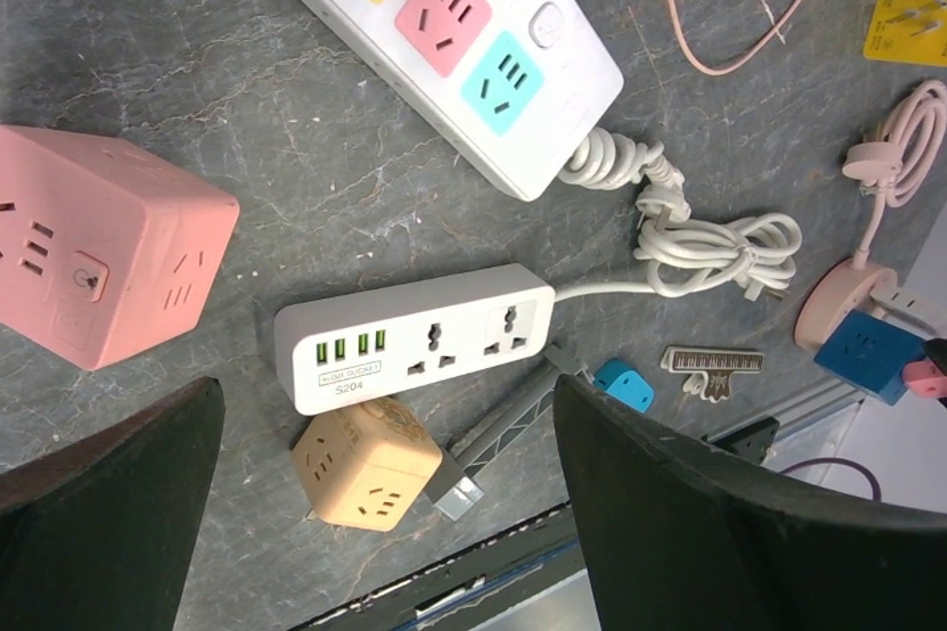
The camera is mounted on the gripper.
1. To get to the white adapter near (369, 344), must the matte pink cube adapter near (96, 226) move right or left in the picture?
right
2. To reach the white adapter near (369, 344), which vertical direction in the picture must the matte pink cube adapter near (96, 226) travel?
down
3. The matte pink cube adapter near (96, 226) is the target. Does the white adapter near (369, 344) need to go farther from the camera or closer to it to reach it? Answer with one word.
closer
